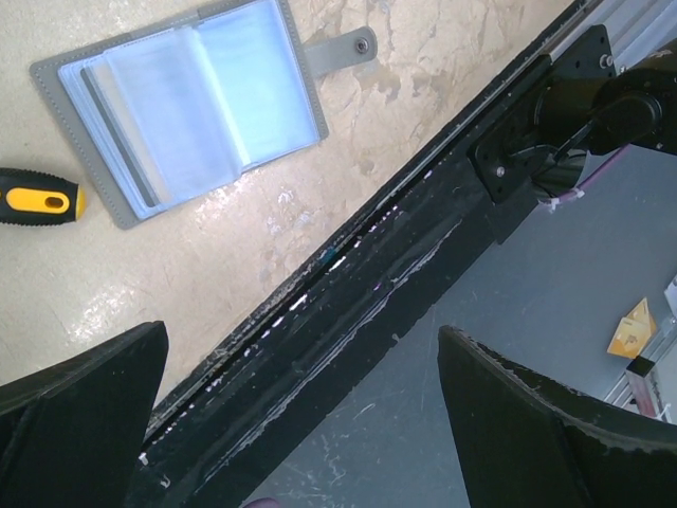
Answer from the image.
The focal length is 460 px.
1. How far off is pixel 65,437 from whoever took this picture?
3.4 in
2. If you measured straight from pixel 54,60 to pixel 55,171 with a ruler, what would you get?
2.4 in
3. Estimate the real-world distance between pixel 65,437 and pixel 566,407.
3.7 in
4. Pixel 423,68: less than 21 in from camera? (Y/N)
Y
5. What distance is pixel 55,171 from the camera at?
10.3 in
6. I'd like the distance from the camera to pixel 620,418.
3.0 in
